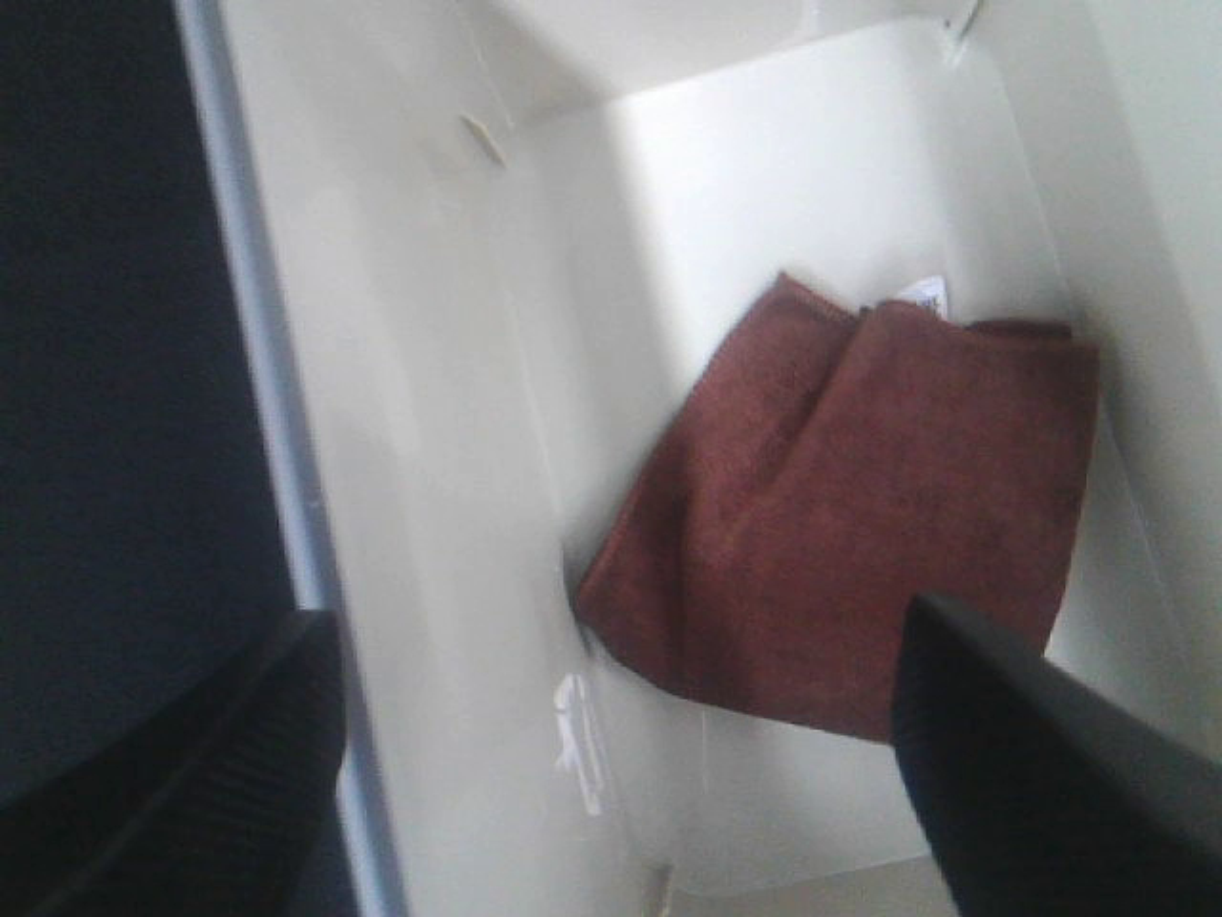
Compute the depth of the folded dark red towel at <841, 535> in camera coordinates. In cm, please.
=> ~34.0 cm
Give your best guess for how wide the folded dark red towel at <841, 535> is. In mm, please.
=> ~153 mm
